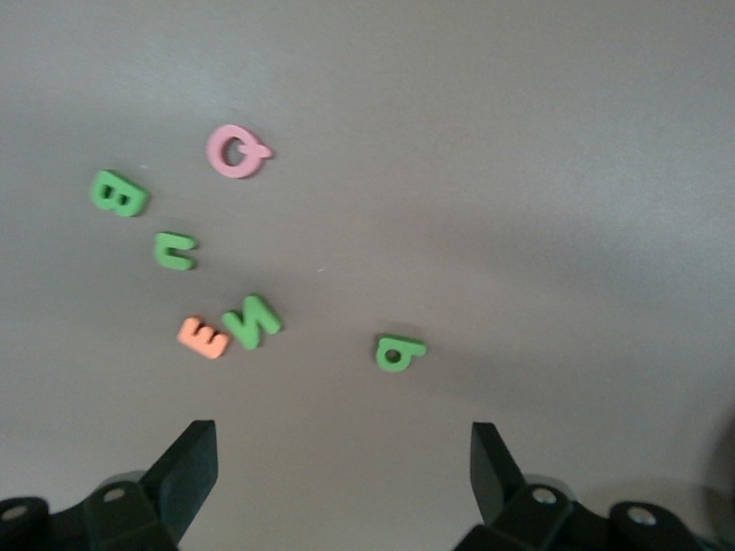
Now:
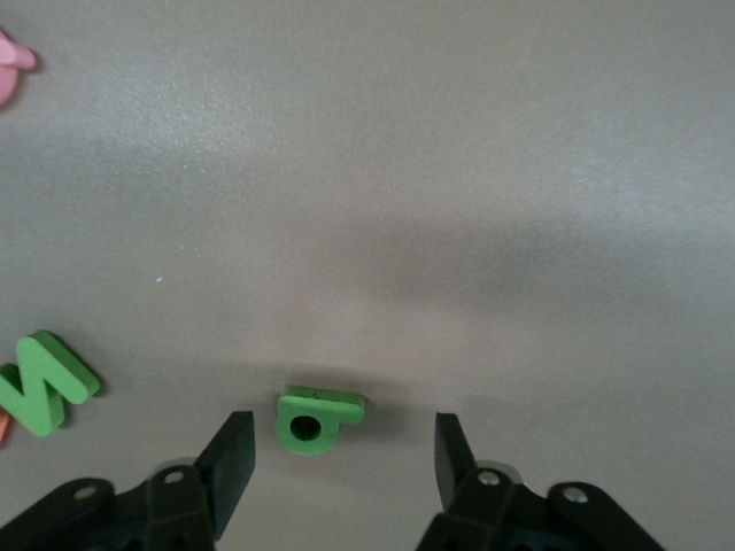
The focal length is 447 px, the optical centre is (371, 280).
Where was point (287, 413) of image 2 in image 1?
[384, 347]
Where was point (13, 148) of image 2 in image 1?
[252, 196]
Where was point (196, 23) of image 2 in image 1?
[356, 139]
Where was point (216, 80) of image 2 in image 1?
[363, 168]
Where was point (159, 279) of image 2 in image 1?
[321, 270]
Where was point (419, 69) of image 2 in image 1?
[472, 169]
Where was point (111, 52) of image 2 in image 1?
[310, 150]
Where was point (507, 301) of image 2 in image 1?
[510, 294]
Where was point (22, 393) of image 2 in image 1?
[242, 325]
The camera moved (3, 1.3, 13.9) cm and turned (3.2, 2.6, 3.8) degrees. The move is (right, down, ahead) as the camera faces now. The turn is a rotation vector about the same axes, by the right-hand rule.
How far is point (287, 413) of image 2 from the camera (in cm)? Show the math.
Same point in image 1: (384, 347)
Lens distortion: small
Without the rotation = (384, 347) rotated by (-3.2, -2.6, -3.8) degrees = (369, 372)
Disparity in x = 369 - 287 = 82 px
Pixels from centre = 369 - 371 = -2 px
Depth = (focal length * move right - pixels from centre * move ahead) / disparity = (447 * 3 - (-2) * 13.9) / 82 = (1341 - (-27.8)) / 82 = 1368.8 / 82 = 16.7 cm
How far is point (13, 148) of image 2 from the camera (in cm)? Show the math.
Same point in image 1: (252, 196)
Lens distortion: small
Without the rotation = (252, 196) rotated by (-3.2, -2.6, -3.8) degrees = (227, 229)
Disparity in x = 227 - 13 = 214 px
Pixels from centre = 227 - 371 = -144 px
Depth = (focal length * move right - pixels from centre * move ahead) / disparity = (447 * 3 - (-144) * 13.9) / 214 = (1341 - (-2001.6)) / 214 = 3342.6 / 214 = 15.6 cm
